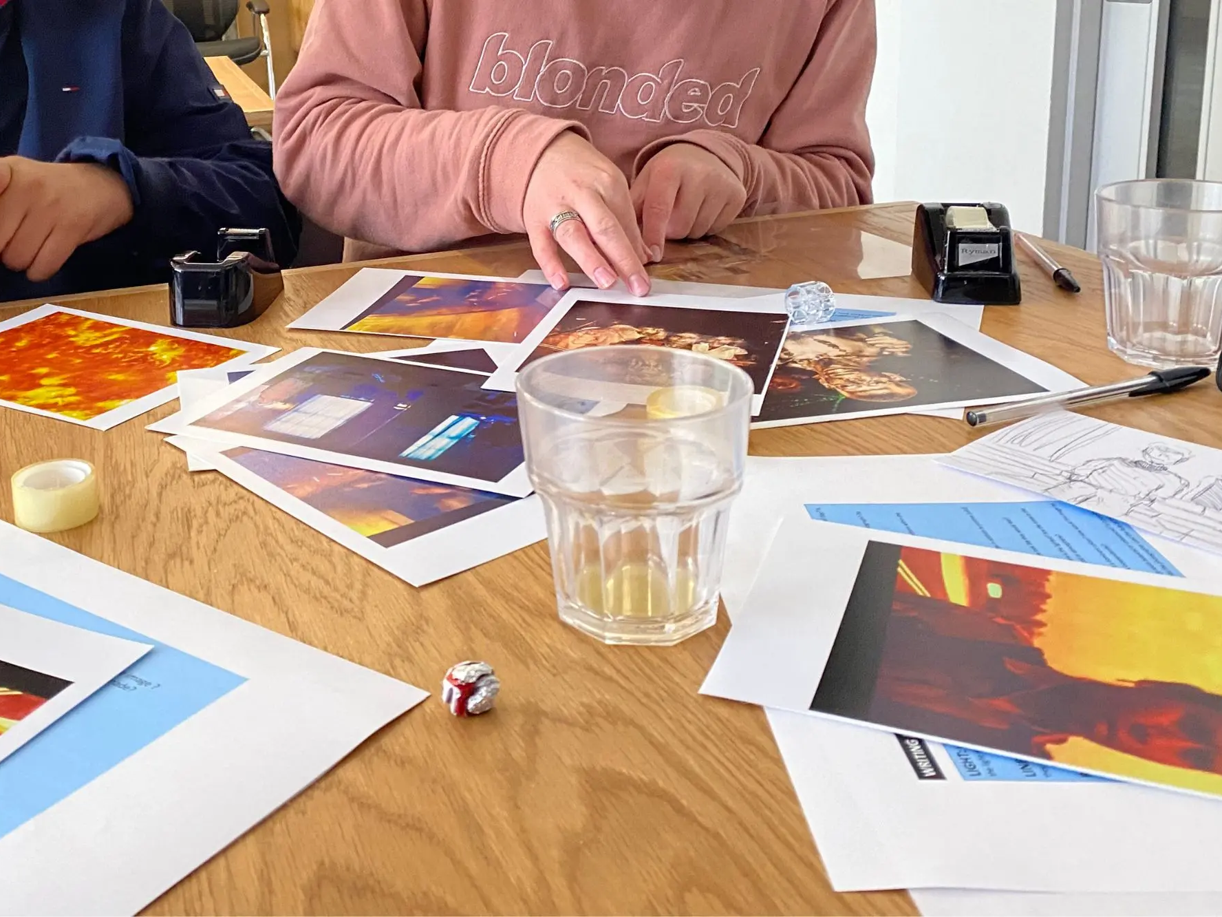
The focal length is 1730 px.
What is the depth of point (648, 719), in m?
0.562
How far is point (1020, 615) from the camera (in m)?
0.593
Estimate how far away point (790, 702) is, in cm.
56.2
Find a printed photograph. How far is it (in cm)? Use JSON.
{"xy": [68, 365], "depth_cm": 88.1}
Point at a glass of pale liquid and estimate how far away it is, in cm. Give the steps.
Location: (636, 484)
Opposite edges: (628, 346), (642, 642)
Size in pixels = √((642 - 628)² + (642 - 346)²) = 296 px
Actual size ≈ 10.4 cm
Distance = focal length · actual size / size in pixels = 1730 · 10.4 / 296 = 60.8 cm
